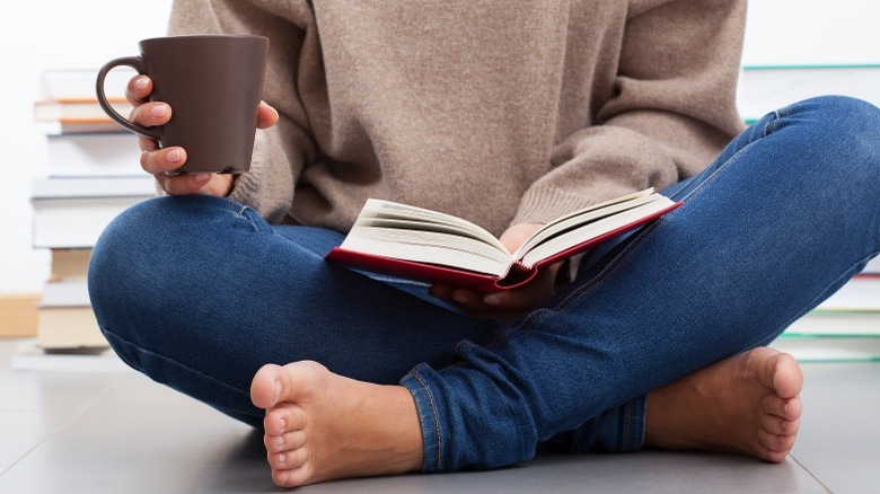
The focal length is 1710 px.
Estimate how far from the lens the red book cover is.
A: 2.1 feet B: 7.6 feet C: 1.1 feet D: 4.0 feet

D

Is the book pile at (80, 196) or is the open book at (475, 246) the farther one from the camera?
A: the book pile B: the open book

A

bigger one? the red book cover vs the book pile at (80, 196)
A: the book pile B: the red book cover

A

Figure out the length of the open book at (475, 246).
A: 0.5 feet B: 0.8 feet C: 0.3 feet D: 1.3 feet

B

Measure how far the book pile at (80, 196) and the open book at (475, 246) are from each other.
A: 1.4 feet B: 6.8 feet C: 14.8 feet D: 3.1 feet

D

